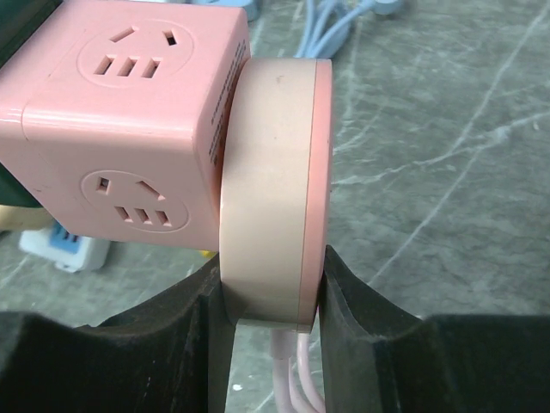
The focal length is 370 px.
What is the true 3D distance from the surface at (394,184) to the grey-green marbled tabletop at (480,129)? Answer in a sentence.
The surface at (394,184) and the grey-green marbled tabletop at (480,129) sit about 9.5 centimetres from each other.
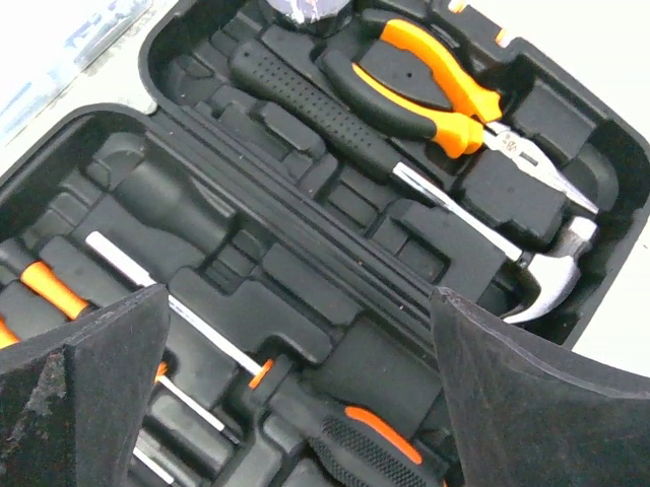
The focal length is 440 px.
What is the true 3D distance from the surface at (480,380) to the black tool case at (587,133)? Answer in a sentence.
The surface at (480,380) and the black tool case at (587,133) sit about 18.8 centimetres from each other.
